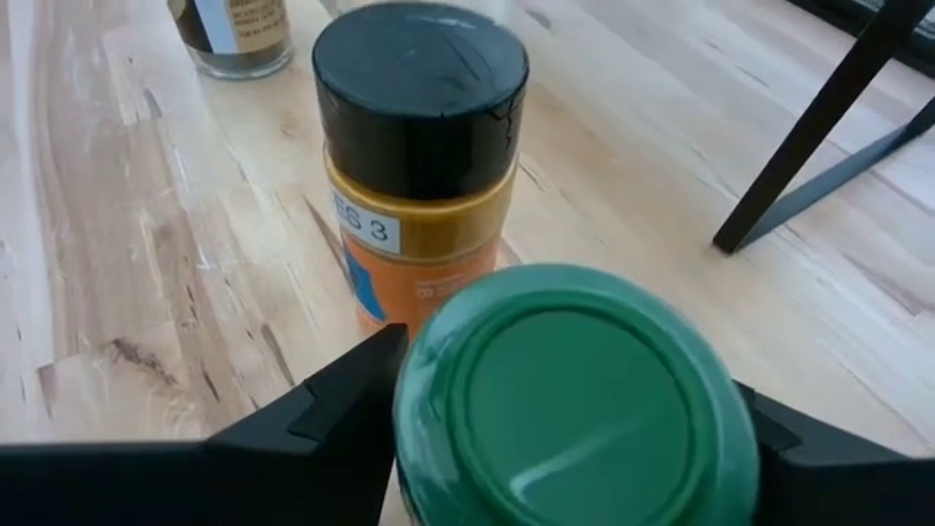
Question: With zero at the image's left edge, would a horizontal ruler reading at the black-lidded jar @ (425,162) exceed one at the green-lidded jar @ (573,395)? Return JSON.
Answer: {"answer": "no"}

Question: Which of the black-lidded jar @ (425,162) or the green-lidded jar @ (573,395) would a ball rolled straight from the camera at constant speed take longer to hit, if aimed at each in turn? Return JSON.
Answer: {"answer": "the black-lidded jar"}

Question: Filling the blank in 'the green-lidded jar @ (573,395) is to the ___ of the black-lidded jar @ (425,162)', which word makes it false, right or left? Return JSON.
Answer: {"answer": "left"}

